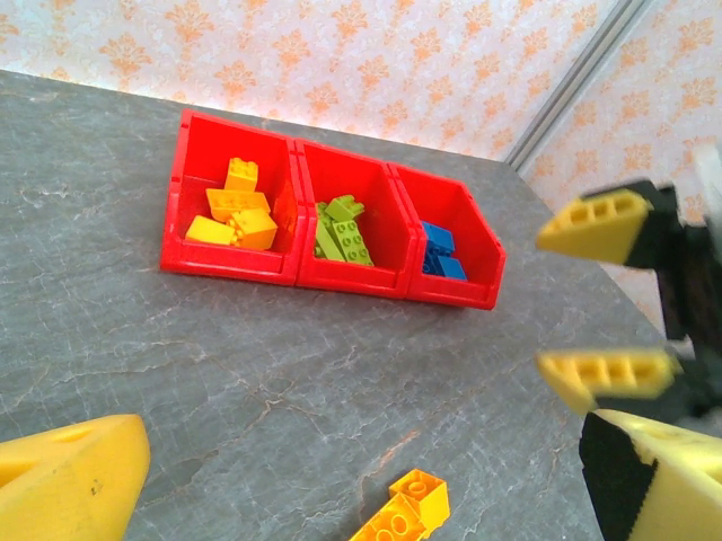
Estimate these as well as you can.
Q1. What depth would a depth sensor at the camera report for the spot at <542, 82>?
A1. 86.5 cm

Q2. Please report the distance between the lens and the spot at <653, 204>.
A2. 24.6 cm

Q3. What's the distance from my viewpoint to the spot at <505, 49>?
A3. 77.7 cm

